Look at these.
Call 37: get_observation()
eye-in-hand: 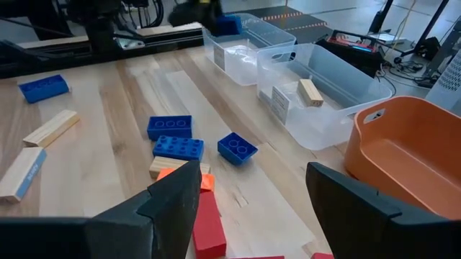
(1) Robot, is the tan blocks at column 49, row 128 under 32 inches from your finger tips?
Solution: yes
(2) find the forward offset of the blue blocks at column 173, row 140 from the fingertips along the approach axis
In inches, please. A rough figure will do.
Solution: 8 inches
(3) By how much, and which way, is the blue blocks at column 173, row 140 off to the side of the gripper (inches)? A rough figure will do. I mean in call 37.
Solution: left: 4 inches
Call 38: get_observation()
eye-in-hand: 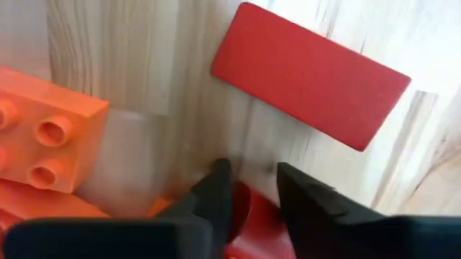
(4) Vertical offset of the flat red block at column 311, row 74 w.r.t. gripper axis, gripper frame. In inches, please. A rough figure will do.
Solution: up: 2 inches
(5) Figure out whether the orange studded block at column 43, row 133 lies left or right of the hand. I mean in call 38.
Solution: left
